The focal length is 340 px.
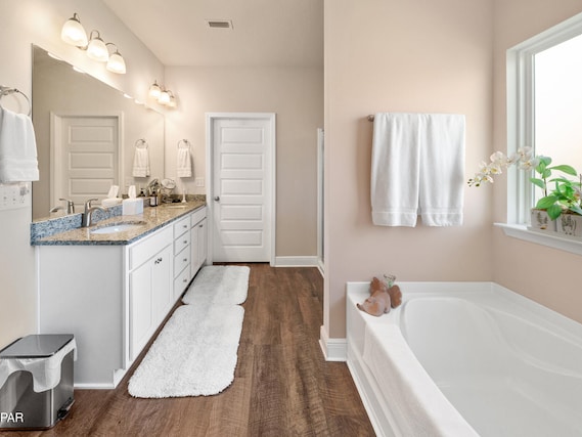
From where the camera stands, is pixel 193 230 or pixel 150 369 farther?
pixel 193 230

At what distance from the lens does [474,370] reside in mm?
1781

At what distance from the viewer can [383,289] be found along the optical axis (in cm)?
198

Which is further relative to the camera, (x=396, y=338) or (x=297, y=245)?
(x=297, y=245)

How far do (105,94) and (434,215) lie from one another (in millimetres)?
2655

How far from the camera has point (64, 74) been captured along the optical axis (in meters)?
2.13

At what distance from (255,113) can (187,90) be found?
917 millimetres

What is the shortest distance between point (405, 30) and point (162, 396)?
8.22ft

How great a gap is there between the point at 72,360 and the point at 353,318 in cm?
152

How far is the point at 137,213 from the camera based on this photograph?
3.14 metres

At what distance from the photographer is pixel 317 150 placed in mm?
4490

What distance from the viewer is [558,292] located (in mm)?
1702

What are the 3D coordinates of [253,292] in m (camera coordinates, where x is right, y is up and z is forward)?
(-0.39, -0.76, 3.45)

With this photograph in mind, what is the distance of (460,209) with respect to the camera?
2059 mm

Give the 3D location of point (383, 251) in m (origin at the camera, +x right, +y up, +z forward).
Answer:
(0.57, -0.20, 2.13)

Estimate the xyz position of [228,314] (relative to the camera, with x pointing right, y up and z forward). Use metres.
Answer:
(-0.53, -0.81, 2.82)

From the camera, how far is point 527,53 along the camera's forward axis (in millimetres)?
1991

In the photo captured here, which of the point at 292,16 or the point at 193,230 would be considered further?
the point at 193,230

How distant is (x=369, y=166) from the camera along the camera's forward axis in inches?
82.2

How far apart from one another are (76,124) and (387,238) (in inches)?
86.5

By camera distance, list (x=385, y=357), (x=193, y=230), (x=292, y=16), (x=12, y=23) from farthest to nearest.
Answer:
(x=193, y=230), (x=292, y=16), (x=12, y=23), (x=385, y=357)

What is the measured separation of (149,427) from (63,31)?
2353 millimetres

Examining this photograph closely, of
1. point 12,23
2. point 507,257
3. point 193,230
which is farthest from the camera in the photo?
point 193,230
